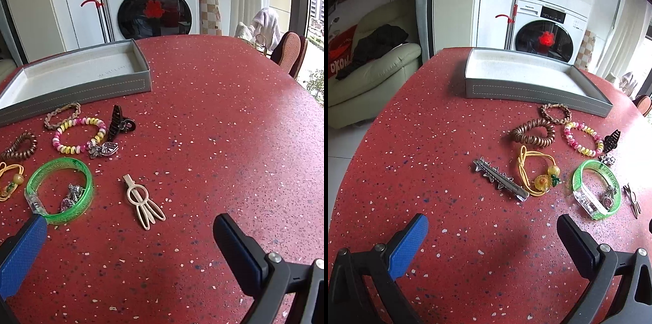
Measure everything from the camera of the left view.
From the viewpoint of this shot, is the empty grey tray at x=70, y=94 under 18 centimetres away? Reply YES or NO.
NO
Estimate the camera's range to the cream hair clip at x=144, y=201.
around 17 centimetres
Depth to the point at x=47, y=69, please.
around 39 centimetres
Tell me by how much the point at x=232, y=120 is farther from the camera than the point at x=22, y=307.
around 15 centimetres
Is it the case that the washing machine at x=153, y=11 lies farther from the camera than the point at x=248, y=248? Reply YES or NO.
YES
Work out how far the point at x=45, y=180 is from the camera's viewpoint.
around 19 centimetres
